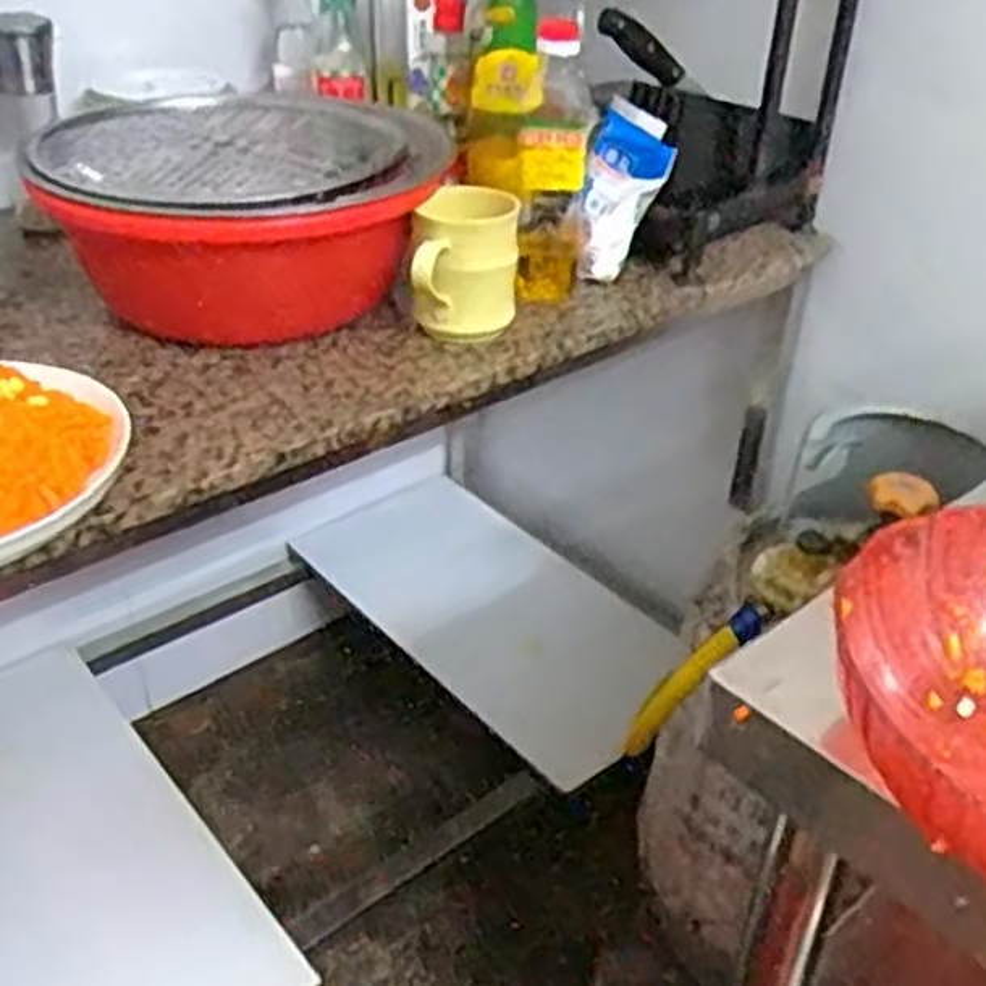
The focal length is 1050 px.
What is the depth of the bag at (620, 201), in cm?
92.7
